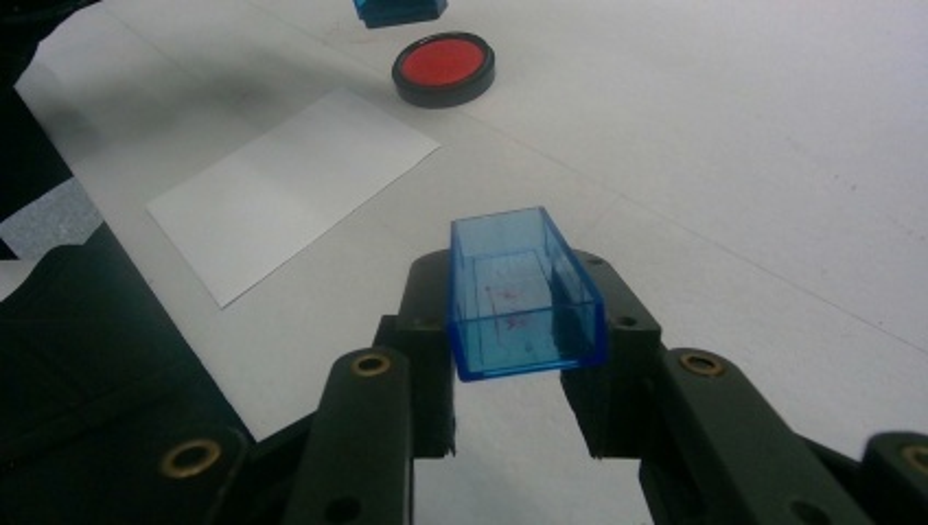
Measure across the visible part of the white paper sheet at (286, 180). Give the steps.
Actual span: about 14.6 cm
Edges: (183, 257), (380, 111)
Span in pixels = sqrt((380 - 183)^2 + (257 - 111)^2) = 245 px
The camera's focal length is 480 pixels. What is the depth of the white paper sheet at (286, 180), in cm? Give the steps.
Distance = focal length * actual span / span in pixels = 480 * 14.6 / 245 = 28.6 cm
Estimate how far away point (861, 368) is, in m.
0.178
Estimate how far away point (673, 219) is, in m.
0.230
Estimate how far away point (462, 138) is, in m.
0.284
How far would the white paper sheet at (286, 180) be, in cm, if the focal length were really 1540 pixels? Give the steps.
Distance = focal length * actual span / span in pixels = 1540 * 14.6 / 245 = 91.8 cm
